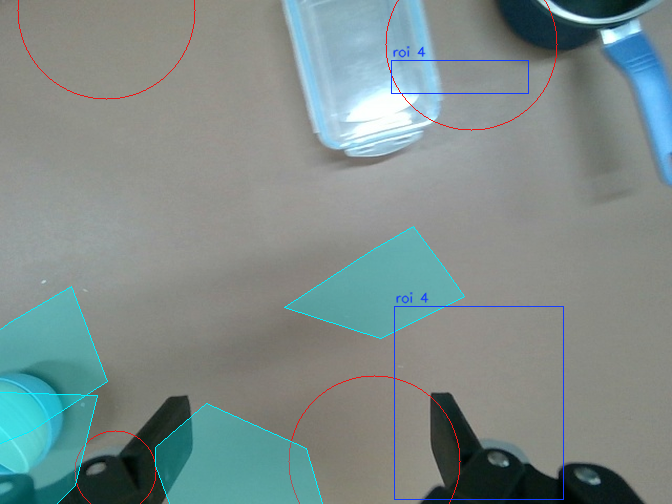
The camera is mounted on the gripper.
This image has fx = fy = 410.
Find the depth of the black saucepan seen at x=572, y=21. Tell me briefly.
Maybe 15.4 inches.

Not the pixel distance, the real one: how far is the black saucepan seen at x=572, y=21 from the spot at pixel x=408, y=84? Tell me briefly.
Around 6.5 inches, point to point.

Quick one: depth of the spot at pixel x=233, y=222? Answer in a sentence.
That's 21.1 inches.

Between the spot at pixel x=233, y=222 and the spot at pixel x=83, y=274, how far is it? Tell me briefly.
Straight line: 8.9 inches.

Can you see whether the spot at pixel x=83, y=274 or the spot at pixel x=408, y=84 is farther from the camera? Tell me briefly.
The spot at pixel x=83, y=274.

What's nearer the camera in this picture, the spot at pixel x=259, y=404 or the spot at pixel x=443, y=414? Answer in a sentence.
The spot at pixel x=443, y=414 is closest.

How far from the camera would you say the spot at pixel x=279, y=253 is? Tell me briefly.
21.2 inches.

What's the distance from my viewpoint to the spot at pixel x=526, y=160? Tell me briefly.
Maybe 19.8 inches.

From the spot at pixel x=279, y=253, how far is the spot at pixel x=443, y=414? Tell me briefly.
About 16.8 inches.

